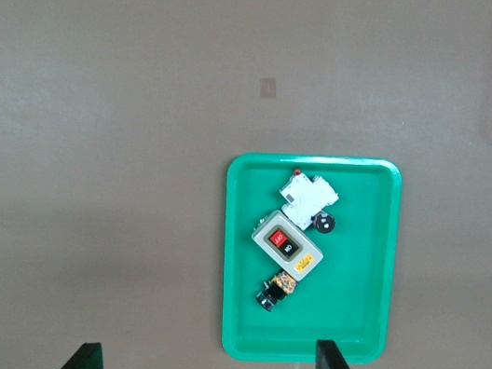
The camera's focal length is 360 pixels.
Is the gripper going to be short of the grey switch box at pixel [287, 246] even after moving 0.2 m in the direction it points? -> Yes
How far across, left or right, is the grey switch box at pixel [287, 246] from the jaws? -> 0.087 m to the right
